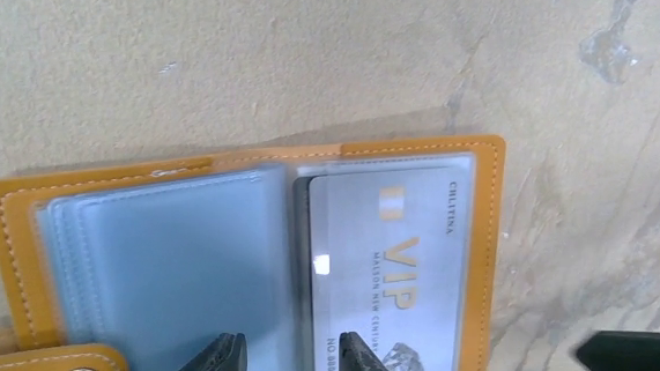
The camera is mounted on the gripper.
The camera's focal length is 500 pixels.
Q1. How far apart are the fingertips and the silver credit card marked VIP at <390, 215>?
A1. 5.4 cm.

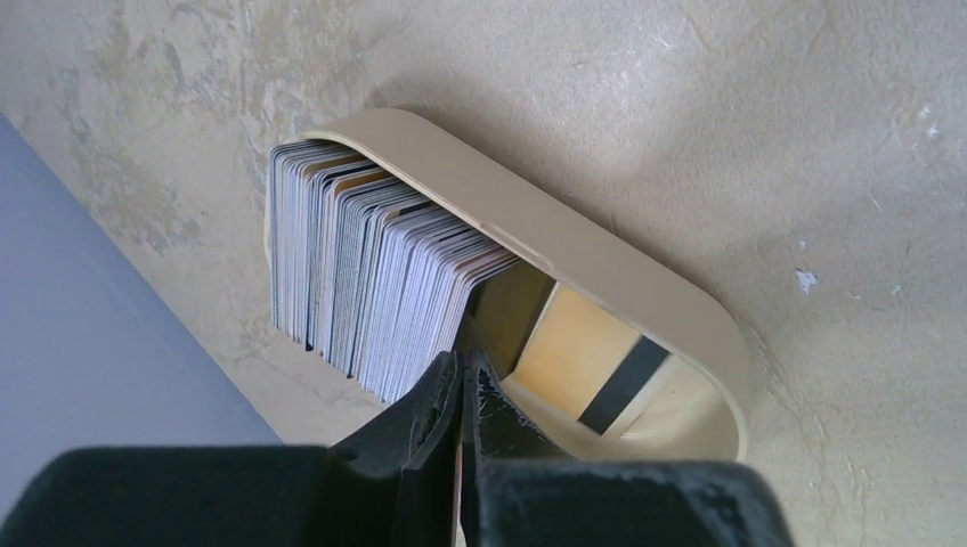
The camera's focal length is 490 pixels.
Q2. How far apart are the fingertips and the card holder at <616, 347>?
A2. 7.5 cm.

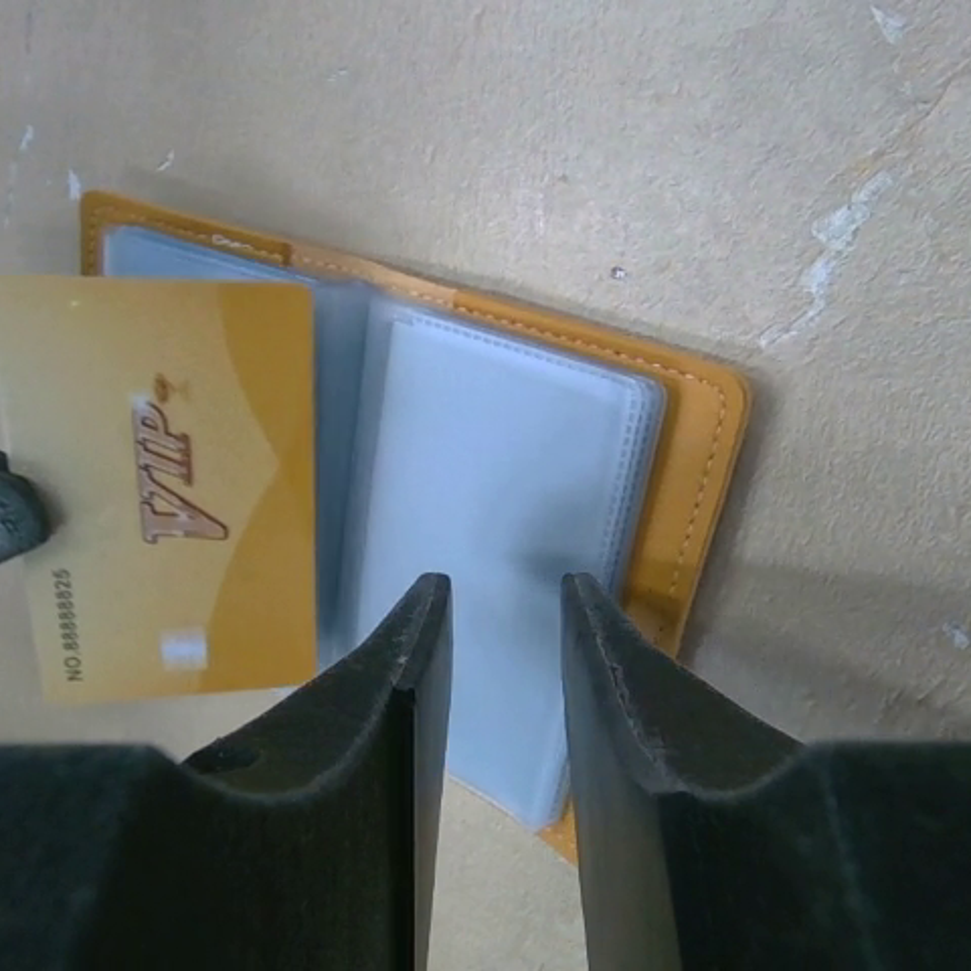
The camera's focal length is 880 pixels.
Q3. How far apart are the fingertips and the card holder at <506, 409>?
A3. 3.1 cm.

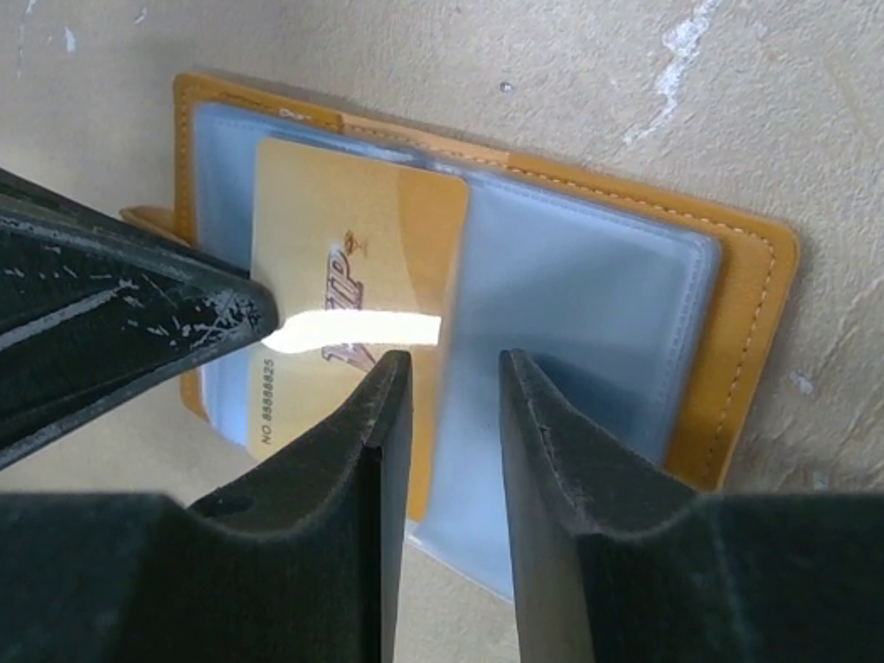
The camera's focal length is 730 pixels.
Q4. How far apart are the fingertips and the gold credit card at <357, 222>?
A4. 3.9 cm.

